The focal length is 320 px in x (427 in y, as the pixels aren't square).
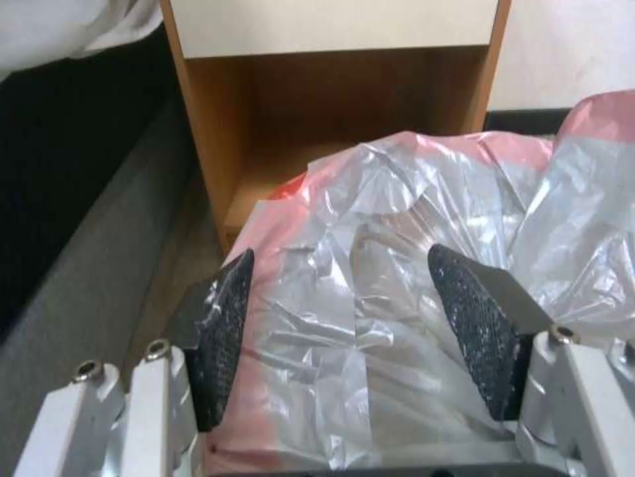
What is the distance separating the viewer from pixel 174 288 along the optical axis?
0.56m

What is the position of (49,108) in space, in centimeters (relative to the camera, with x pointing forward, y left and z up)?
(34.7, 28.9, 10.9)

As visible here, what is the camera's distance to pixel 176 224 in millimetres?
649

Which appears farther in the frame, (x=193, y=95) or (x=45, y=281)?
(x=193, y=95)

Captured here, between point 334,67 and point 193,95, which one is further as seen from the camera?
point 334,67

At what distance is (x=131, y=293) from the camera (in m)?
0.51

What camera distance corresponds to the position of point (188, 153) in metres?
0.70

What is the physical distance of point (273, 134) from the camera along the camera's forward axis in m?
0.72

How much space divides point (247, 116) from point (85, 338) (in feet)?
1.34

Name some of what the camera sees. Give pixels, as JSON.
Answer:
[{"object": "bag", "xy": [396, 218]}]

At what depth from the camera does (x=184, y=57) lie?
41.0 cm

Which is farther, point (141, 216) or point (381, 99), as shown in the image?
point (381, 99)

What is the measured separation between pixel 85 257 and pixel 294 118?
0.48m

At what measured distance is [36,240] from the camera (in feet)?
1.10

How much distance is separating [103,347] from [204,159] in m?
0.24

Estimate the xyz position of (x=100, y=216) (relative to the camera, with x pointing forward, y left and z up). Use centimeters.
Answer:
(43.9, 29.6, 2.7)

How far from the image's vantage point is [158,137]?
1.899ft

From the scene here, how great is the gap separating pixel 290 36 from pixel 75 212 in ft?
1.00
